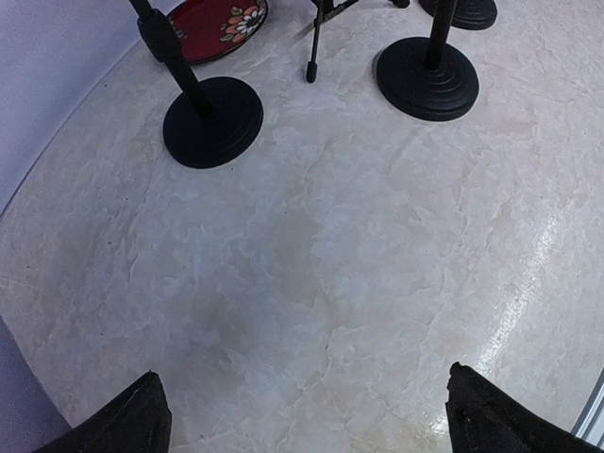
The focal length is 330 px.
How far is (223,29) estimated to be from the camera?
1.213 ft

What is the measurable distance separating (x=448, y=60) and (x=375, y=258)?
0.227m

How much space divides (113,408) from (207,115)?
29.7 cm

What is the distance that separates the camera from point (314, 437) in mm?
236

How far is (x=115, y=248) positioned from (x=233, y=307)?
0.144m

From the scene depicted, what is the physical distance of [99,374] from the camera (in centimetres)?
27.0

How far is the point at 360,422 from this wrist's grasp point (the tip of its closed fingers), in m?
0.183

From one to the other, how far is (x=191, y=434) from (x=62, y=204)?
300 millimetres

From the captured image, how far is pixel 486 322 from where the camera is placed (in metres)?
0.245

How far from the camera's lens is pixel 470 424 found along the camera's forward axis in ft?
0.254

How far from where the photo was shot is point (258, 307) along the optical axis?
0.273 metres

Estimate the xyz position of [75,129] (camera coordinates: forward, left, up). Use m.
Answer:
(0.366, 0.309, 0.132)

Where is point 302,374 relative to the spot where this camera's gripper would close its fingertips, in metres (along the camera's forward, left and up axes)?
(0.159, 0.002, -0.069)

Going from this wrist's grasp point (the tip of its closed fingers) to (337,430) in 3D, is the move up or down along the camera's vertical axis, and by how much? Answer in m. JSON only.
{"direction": "down", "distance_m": 0.115}

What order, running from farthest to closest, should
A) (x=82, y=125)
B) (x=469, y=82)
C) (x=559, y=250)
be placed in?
(x=82, y=125) → (x=469, y=82) → (x=559, y=250)

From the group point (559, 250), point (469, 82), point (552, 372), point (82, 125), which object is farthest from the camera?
point (82, 125)

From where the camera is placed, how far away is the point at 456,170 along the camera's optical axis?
11.29 inches

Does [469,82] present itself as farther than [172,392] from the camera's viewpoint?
Yes

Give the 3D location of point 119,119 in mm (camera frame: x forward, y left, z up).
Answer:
(357, 228, 134)

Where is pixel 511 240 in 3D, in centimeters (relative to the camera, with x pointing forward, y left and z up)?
(26.2, -18.9, -1.2)

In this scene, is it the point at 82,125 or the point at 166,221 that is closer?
the point at 166,221

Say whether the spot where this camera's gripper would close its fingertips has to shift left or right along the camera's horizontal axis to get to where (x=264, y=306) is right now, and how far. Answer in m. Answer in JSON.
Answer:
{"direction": "left", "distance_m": 0.033}

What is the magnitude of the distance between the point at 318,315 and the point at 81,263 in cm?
25.9

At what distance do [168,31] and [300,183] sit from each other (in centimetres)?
17.4

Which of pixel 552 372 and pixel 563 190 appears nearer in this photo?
pixel 552 372

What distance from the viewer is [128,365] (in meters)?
0.270

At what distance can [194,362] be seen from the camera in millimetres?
265
